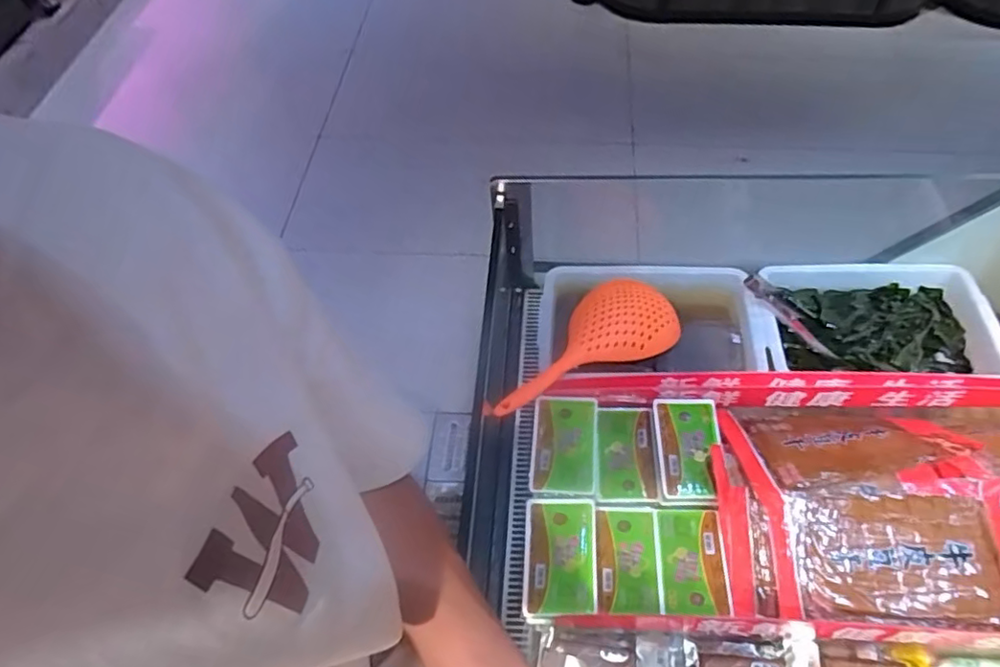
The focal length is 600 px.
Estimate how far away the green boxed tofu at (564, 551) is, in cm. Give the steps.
Edges: (559, 499), (559, 616)
Physical size: about 14.6 cm
Apparent size = 616 - 499 = 117 px
Distance = focal length * physical size / apparent size = 600 * 14.6 / 117 = 74.9 cm
